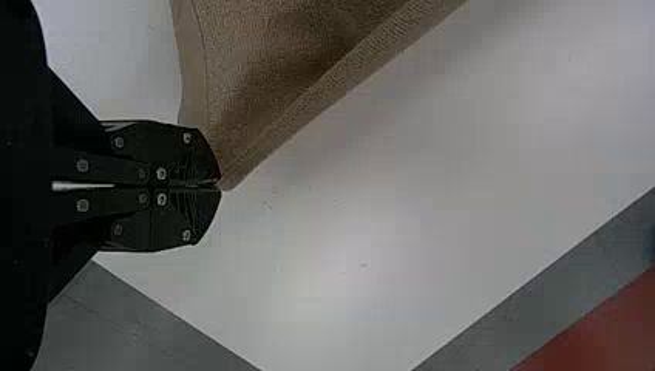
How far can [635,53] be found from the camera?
29.5cm

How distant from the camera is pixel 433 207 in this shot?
0.32 metres

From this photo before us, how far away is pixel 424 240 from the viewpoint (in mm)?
328

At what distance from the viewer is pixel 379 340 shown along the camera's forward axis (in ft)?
1.20

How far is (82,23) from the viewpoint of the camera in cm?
21.4

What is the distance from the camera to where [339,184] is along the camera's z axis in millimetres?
289

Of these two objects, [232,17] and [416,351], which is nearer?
[232,17]

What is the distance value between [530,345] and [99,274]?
1979 mm

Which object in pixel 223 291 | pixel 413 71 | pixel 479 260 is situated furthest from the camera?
pixel 479 260

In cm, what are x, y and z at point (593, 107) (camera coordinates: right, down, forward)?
(24.2, -7.1, 30.8)

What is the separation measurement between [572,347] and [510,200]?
2.02 m

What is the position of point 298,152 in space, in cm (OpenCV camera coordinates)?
(-2.7, -2.6, 27.2)

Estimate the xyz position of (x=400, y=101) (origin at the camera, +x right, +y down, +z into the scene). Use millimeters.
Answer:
(55, -67, 272)

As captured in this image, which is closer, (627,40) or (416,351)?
(627,40)

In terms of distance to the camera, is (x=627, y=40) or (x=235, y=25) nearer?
(x=235, y=25)

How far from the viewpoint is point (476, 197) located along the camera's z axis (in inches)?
12.61

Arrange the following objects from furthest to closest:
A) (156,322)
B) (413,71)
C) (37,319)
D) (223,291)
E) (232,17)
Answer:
(156,322), (223,291), (413,71), (232,17), (37,319)

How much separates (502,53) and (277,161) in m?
0.20

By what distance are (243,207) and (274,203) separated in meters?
0.03

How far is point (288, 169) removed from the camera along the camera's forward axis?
0.28 m

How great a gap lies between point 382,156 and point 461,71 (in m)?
0.09

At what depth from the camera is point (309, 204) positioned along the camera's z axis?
29.1 centimetres

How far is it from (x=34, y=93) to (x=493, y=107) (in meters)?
0.30
